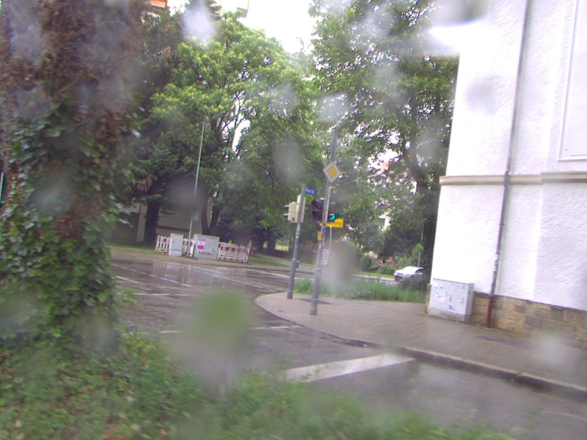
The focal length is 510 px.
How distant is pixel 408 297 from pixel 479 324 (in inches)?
262

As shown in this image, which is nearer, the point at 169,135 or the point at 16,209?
the point at 169,135

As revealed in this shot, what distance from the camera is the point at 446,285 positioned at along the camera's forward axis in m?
13.7

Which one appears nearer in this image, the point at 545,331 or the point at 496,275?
the point at 545,331

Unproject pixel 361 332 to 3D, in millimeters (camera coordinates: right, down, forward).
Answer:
(1472, 2349, 10851)

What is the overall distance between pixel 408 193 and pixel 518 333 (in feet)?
31.7

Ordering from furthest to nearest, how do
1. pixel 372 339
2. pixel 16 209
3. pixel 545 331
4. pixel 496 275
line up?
pixel 16 209
pixel 496 275
pixel 545 331
pixel 372 339

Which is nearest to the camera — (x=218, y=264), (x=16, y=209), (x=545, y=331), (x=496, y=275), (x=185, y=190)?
(x=545, y=331)

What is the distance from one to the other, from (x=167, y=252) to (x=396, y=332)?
2326 centimetres

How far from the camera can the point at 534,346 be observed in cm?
1088

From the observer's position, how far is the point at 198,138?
33287 millimetres

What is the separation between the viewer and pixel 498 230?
13.3m

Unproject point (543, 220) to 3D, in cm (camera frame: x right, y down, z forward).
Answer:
(606, 1, 1215)

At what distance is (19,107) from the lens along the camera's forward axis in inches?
1271

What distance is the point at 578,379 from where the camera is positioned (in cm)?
776

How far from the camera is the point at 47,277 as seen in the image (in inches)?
154

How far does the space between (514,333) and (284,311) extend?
583 centimetres

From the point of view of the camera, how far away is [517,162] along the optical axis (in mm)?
13117

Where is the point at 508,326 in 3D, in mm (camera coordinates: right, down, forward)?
(5454, 2607, 12636)

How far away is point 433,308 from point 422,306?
11.1 feet

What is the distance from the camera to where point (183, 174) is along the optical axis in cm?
3339

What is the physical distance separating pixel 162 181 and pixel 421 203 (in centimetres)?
1753

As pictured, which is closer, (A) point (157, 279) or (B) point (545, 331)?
(B) point (545, 331)
